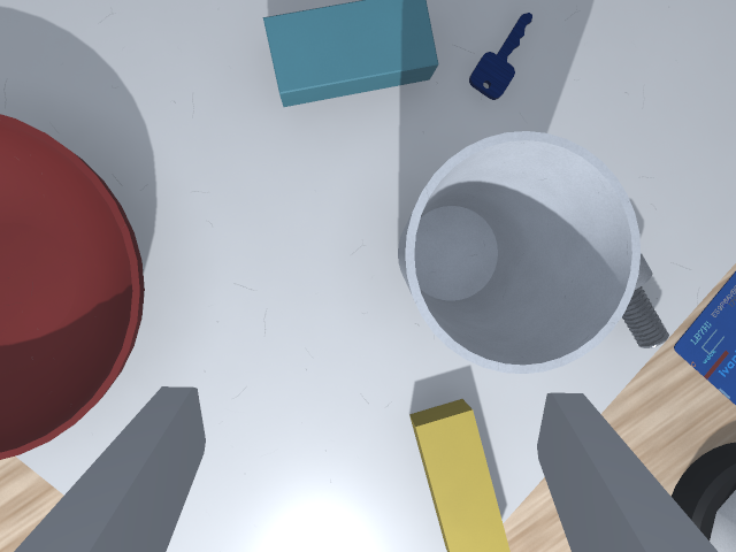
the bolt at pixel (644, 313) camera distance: 9.8 in
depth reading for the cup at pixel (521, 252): 9.3 in
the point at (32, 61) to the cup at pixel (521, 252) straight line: 10.1 in
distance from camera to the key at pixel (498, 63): 10.1 in
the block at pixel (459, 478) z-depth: 9.8 in
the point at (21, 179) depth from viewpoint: 9.2 in
